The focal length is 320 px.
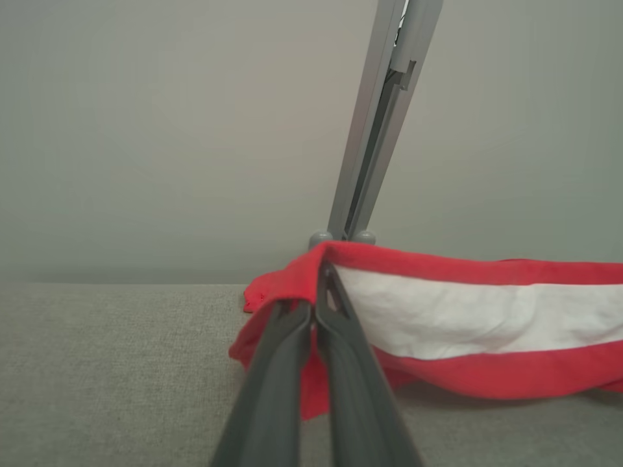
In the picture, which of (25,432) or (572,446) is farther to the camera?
(572,446)

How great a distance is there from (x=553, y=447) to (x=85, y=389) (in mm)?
268

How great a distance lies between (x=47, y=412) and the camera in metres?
0.150

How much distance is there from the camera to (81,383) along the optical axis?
0.545 ft

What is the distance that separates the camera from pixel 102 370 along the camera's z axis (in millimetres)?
174

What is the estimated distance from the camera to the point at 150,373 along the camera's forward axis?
17.6 centimetres

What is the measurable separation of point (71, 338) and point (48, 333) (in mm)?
17

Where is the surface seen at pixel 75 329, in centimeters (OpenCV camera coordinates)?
(-15.0, 6.1, 19.8)

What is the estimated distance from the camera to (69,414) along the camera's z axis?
0.495ft

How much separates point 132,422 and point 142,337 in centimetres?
5.7

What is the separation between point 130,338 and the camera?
196 millimetres

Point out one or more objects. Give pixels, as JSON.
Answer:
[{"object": "pale wall", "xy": [98, 130]}, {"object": "garment", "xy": [486, 318]}, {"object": "grey metal post", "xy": [377, 117]}]

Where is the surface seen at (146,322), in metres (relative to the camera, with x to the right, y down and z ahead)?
(-0.111, 0.060, 0.211)

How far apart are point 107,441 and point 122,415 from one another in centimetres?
1.3

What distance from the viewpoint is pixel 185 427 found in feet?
0.505

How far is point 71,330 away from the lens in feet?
0.649

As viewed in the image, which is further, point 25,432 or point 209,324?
point 209,324
